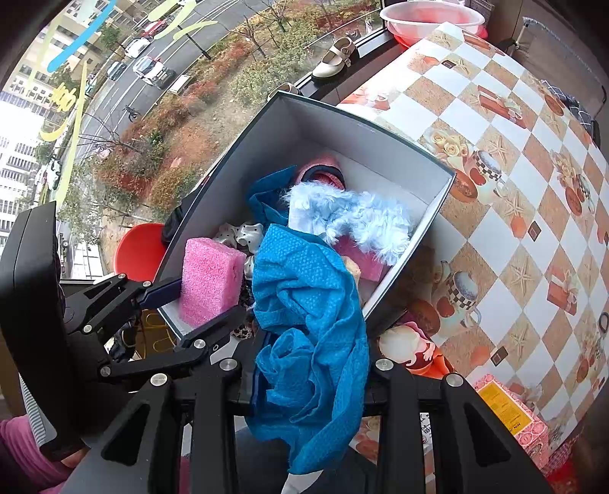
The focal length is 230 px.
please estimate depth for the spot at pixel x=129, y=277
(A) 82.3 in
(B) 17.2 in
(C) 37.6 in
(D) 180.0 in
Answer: B
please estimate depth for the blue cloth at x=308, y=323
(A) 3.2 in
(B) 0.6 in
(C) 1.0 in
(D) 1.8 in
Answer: A
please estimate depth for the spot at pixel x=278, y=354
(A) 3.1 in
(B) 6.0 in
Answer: A
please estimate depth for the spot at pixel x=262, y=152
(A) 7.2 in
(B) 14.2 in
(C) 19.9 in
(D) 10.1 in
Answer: D
